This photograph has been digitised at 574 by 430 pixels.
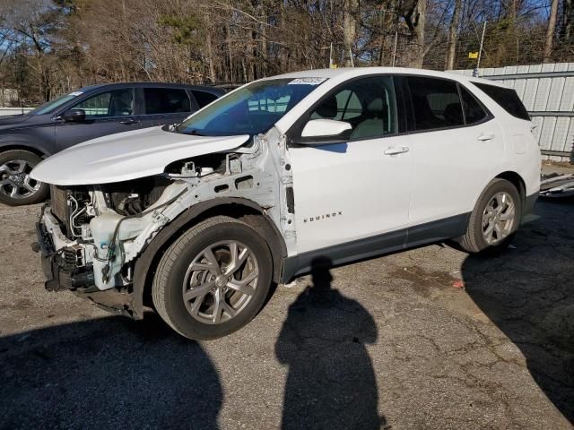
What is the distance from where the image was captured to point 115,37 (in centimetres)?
2475

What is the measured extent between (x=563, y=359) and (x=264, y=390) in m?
1.92

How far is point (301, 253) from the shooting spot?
3135 mm

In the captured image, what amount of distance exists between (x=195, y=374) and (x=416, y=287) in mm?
2083

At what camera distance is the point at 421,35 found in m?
13.5

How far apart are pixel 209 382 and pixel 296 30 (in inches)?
662

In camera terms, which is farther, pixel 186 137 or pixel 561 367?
pixel 186 137

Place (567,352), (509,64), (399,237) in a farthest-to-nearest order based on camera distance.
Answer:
(509,64) → (399,237) → (567,352)

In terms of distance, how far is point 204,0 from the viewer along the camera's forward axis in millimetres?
19297

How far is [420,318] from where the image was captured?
323 cm

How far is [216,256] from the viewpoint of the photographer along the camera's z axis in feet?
9.39

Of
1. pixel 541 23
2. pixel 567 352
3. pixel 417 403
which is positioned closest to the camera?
pixel 417 403

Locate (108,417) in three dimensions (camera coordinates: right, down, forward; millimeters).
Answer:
(-930, 1052, 2229)

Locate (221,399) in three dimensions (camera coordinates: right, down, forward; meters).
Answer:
(-0.36, 1.02, 2.36)

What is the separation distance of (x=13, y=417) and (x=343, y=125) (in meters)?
2.54

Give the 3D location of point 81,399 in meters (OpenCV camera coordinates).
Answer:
(-1.13, 1.01, 2.35)

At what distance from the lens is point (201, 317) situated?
283 centimetres

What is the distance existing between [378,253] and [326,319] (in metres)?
0.74

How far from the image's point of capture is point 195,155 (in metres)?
2.72

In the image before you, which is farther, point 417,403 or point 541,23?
point 541,23

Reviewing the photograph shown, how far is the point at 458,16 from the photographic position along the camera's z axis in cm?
1596

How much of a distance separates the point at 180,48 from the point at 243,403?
21681 mm

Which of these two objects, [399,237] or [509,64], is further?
[509,64]
